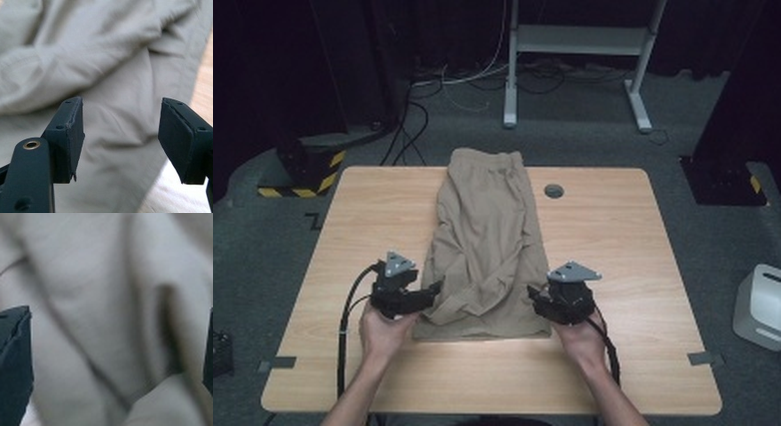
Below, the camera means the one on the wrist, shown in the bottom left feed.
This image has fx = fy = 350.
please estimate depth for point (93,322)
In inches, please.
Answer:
About 7.1 inches from the camera.
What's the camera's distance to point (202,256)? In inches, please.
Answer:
I'd estimate 8.8 inches.
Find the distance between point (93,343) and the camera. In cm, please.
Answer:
Somewhere near 17.5 centimetres.
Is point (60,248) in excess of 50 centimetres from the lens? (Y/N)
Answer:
N
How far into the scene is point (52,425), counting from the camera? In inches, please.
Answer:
I'd say 6.0 inches.
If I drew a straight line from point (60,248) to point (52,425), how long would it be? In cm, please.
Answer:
Approximately 9.6 centimetres.
